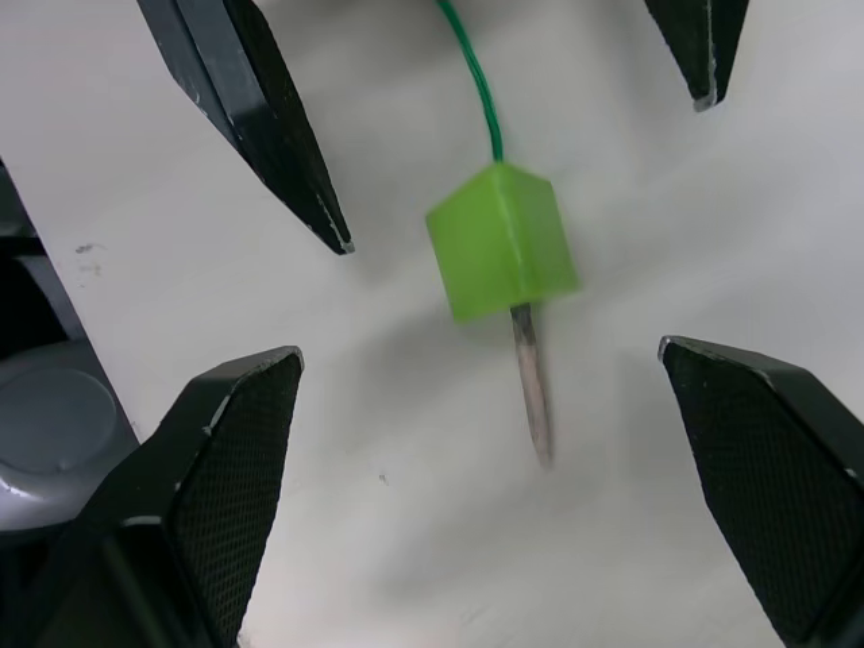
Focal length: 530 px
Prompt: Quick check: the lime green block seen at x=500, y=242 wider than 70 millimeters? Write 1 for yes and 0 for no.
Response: 0

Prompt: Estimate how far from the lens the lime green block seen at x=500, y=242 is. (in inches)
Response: ~4.7 inches.

